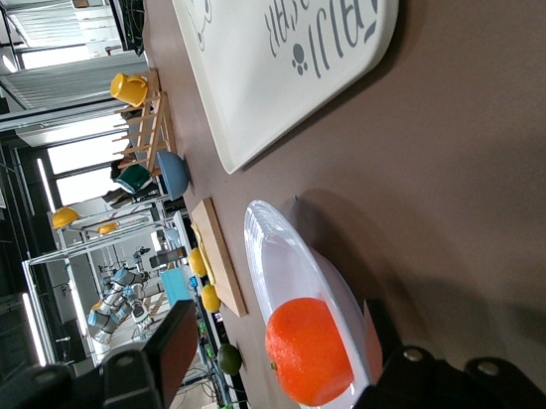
Along the direction of approach, how far does the plate at pixel 288,270 lie ahead of the tips? In cm, please. Answer: around 17.9cm
Does the TCP fall short of the orange at pixel 304,343 after 20cm along its heading? Answer: no
Is my end effector aligned on the plate at pixel 288,270 inside 3cm? Answer: no
Sideways, where's the orange at pixel 304,343 compared to the fingertips? In cm, please. Answer: right: 1.1cm
Looking through the wrist camera, do I go up or down to face the orange at pixel 304,343 head-on? Answer: down
